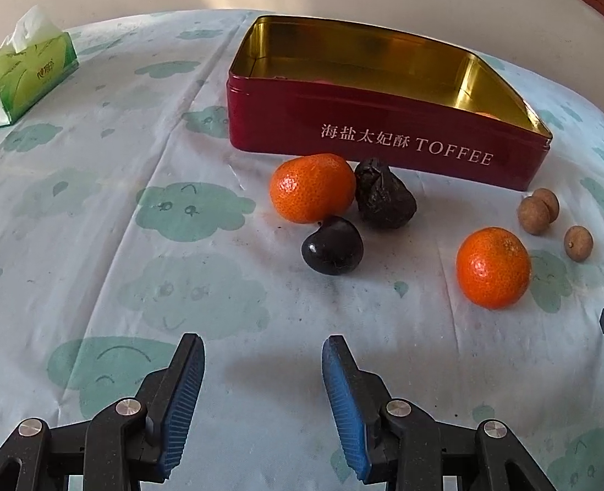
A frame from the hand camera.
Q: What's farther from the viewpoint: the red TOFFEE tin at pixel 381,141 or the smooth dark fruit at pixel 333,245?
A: The red TOFFEE tin.
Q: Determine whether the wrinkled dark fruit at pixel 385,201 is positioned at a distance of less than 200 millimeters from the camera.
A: Yep.
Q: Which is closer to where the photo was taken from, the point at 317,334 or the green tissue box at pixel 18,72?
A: The point at 317,334.
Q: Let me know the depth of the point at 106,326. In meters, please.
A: Approximately 0.128 meters.
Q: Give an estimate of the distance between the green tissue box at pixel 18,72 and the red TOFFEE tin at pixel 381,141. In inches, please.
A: Approximately 13.6 inches.
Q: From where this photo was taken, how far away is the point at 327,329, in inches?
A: Approximately 5.5 inches.
